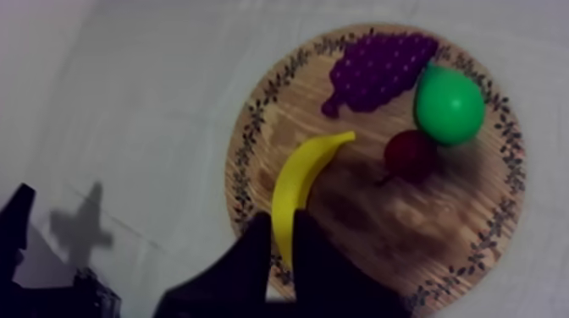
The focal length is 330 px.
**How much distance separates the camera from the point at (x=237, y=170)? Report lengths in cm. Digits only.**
35.2

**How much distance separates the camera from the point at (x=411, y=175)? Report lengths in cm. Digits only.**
26.7

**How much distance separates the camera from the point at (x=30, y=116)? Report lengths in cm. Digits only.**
59.1

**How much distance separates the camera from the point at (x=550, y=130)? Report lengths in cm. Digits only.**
25.3

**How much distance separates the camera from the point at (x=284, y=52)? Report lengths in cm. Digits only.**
37.4

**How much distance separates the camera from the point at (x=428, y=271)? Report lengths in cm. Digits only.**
26.7

